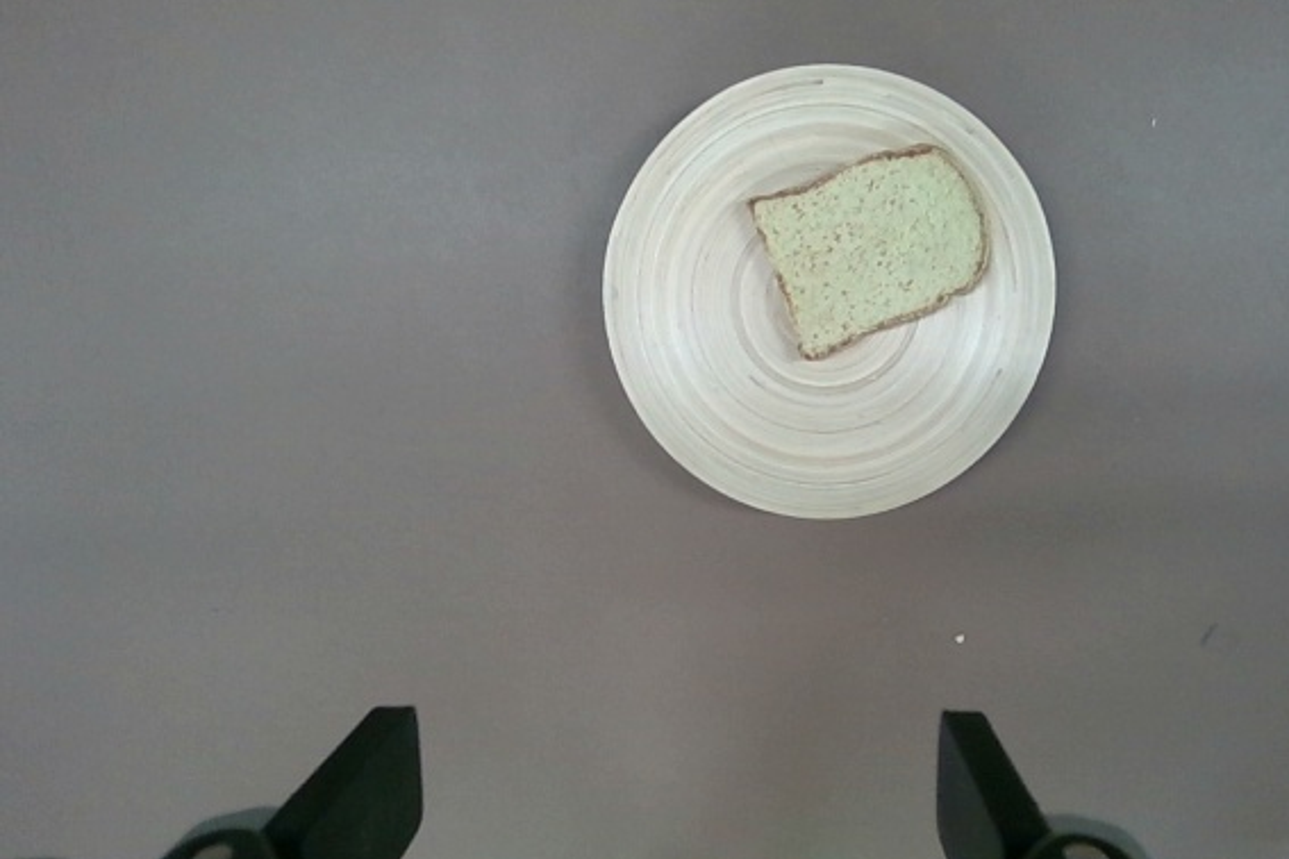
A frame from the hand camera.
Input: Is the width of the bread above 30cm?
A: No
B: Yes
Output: A: No
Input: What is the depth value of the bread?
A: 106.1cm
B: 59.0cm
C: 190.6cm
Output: B: 59.0cm
